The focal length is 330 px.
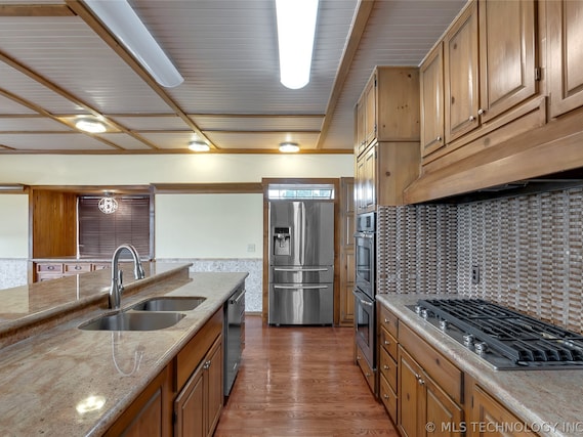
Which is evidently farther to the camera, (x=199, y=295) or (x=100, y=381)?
(x=199, y=295)

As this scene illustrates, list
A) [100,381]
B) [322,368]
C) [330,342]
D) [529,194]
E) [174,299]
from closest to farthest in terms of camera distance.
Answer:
[100,381]
[529,194]
[174,299]
[322,368]
[330,342]

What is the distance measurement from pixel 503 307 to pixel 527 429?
1.15m

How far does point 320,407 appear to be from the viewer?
8.24ft

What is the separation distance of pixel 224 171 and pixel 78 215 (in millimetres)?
3402

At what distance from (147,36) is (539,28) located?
1.92m

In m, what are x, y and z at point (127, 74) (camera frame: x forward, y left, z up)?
(2.55, 1.25, 1.10)

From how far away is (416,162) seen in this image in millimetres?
2455

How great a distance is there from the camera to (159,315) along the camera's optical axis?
1.93m

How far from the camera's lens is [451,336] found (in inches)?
58.1

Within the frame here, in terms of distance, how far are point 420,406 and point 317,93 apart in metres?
2.43

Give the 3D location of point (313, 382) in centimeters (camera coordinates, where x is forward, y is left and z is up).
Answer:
(291, -19, -143)

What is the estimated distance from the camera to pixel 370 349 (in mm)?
2585

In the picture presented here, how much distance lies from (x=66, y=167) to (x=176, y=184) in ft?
5.71

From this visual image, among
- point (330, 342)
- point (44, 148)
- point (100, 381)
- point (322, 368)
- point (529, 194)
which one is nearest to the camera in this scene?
point (100, 381)

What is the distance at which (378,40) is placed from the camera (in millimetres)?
2113

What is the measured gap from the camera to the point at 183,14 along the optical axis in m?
1.86

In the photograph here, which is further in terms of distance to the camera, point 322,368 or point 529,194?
point 322,368

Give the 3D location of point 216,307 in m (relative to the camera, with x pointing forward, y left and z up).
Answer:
(2.04, 0.46, -0.55)

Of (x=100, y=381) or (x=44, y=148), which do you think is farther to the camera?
(x=44, y=148)

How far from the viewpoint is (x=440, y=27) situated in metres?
1.99

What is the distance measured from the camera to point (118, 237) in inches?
255

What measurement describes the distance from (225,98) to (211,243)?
2588 mm
